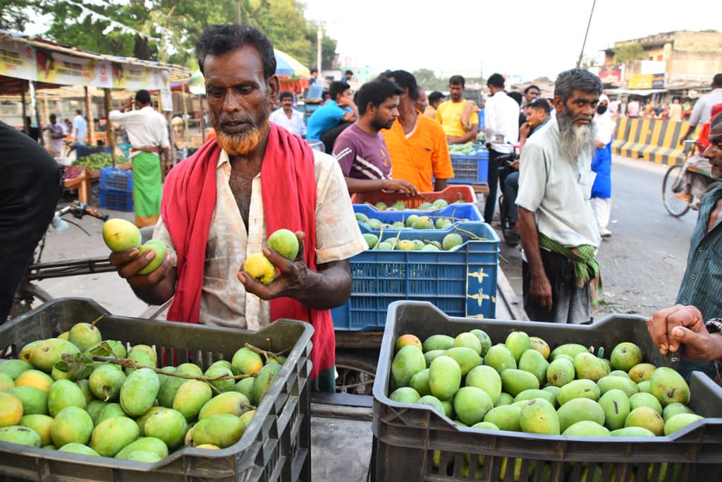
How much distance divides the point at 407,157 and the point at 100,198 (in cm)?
773

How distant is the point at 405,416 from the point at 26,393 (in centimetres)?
101

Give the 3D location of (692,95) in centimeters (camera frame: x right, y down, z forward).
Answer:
(1816, -795, 2888)

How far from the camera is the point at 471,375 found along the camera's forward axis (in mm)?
1622

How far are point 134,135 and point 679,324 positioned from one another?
8.51 meters

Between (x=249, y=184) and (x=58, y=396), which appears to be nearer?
(x=58, y=396)

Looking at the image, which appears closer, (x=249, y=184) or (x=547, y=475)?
(x=547, y=475)

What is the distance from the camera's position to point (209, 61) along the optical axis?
1.95 m

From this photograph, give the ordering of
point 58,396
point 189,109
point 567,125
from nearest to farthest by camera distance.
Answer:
point 58,396 < point 567,125 < point 189,109

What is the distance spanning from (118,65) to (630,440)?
39.0ft

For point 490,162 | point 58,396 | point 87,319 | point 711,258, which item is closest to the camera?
point 58,396

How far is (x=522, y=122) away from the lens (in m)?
10.8

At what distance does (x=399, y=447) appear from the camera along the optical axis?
125 cm

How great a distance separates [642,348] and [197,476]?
4.97 ft

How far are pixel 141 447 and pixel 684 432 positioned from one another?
4.05 feet

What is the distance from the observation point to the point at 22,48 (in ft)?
24.2

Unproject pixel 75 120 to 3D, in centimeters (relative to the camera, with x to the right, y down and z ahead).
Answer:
(-1040, -440, 1923)

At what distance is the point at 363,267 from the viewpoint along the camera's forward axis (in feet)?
10.1

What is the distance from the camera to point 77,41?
17.2 m

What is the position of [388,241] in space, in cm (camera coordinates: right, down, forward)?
(17, 0, 340)

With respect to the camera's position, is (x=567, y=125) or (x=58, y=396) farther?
(x=567, y=125)

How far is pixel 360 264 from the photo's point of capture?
10.1 ft

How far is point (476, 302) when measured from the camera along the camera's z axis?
300 cm
